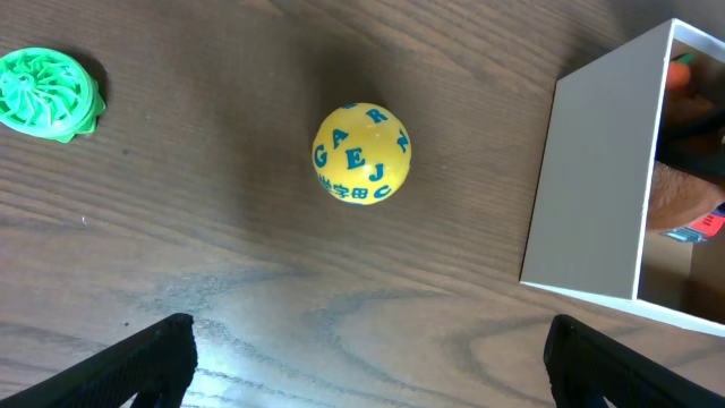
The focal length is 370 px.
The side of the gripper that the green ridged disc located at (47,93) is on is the left.
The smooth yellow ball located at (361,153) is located one hundred thirty-six millimetres from the end effector's fingertips.
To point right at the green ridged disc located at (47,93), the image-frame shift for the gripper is up.
